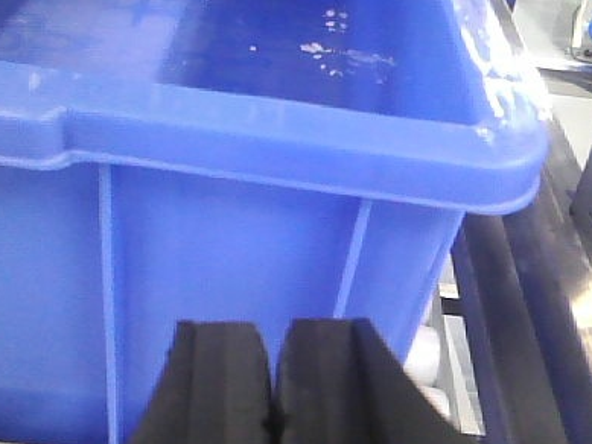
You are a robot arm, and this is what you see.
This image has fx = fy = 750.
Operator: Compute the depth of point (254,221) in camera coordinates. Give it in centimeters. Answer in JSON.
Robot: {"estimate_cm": 20.5}
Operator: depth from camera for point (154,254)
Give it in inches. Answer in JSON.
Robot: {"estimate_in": 8.5}
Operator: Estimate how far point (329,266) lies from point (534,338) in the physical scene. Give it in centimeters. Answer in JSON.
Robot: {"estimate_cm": 20.4}
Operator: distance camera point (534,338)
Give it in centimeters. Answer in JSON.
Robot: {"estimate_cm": 38.3}
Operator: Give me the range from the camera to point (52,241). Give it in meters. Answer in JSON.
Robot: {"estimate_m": 0.213}
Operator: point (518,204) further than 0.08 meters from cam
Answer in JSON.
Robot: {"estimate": true}
